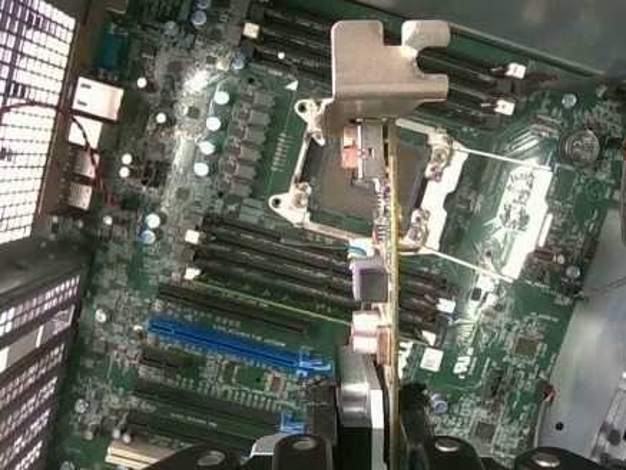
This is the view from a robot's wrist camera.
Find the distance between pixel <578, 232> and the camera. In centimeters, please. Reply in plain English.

From the viewpoint of this photo, pixel <578, 232> is 33.0 centimeters away.

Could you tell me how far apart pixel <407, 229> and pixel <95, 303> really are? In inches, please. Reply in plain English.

A straight line from pixel <407, 229> to pixel <95, 303> would be 7.4 inches long.

